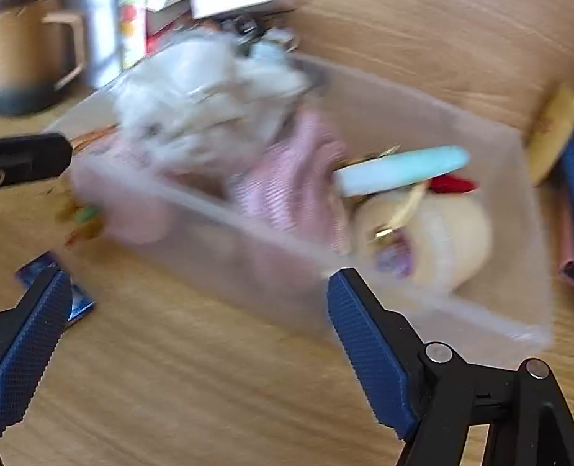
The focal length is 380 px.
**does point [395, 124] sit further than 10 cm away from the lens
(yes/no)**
yes

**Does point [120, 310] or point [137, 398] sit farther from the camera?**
point [120, 310]

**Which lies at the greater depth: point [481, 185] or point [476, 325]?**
point [481, 185]

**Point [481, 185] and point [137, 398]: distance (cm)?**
26.7

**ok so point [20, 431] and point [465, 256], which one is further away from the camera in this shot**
point [465, 256]

